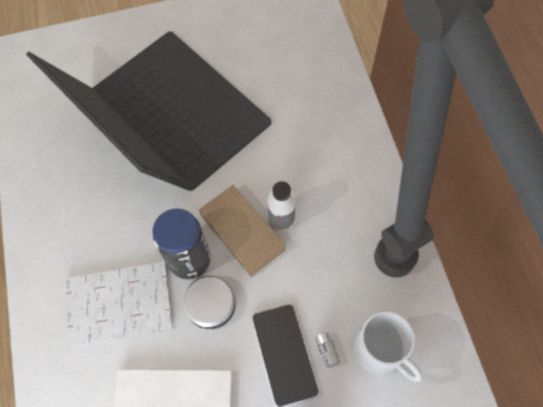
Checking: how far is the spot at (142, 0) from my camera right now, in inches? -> Roughly 88.2 in from the viewpoint.
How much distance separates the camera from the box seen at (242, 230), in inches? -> Estimated at 39.6 in.
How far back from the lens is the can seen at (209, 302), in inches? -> The camera is 37.5 in from the can seen at (209, 302).
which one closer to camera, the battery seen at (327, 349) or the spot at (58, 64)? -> The battery seen at (327, 349) is the nearer one.
